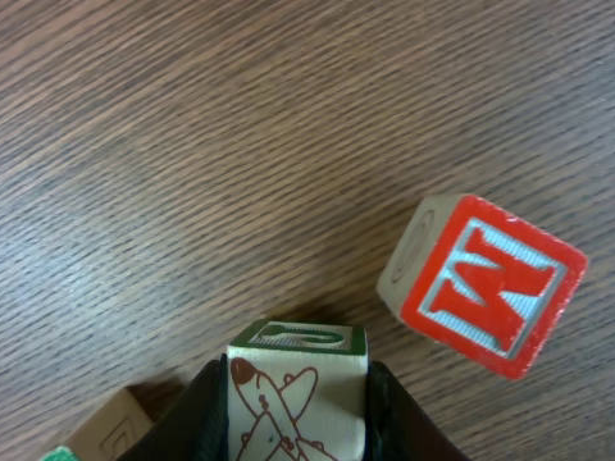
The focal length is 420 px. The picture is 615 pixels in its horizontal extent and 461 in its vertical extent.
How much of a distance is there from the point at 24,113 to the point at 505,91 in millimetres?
134

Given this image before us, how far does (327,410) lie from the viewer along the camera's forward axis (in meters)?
0.09

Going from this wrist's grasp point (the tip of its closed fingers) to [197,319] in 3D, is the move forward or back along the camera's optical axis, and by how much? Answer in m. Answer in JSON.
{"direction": "forward", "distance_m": 0.023}

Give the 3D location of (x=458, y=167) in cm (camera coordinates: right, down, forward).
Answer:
(4.1, -1.7, 11.3)

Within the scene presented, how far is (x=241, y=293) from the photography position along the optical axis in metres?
0.12

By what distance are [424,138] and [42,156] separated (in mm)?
108

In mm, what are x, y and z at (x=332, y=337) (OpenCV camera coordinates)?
(6, 26, 100)

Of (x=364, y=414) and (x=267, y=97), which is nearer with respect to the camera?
(x=364, y=414)

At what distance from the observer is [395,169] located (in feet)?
0.37

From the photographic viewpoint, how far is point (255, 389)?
88 mm

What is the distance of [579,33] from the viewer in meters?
0.11

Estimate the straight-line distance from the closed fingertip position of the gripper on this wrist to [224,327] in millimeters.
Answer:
32

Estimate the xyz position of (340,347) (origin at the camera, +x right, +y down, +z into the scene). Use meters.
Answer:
(0.007, 0.026, 0.092)

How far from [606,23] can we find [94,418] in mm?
167

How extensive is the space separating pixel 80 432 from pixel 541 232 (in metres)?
0.11

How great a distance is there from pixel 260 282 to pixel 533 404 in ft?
0.28

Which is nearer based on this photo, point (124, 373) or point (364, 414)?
point (364, 414)

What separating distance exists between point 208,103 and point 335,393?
3.21 inches

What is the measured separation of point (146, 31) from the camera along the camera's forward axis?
113 mm

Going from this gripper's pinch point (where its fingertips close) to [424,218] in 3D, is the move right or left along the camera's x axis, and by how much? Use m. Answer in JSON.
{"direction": "right", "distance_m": 0.031}

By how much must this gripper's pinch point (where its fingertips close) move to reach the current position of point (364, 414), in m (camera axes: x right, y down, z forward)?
(0.014, 0.004, -0.008)

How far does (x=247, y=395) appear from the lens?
88 millimetres

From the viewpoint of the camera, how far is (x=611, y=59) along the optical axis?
0.11 m

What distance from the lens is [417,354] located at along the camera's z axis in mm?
117
